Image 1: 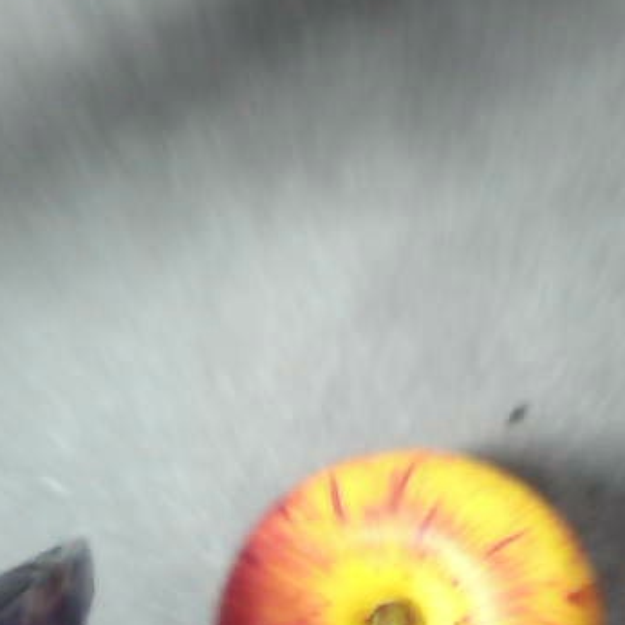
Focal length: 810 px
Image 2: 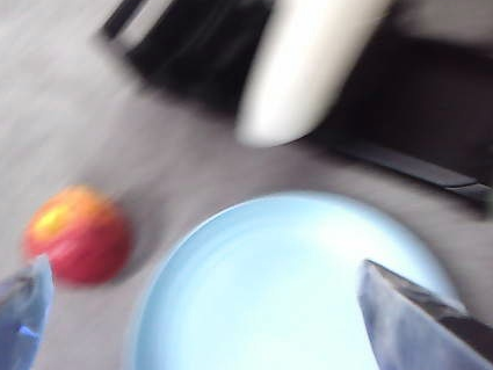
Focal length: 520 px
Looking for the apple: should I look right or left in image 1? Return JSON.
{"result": "right"}
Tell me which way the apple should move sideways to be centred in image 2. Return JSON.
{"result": "right"}
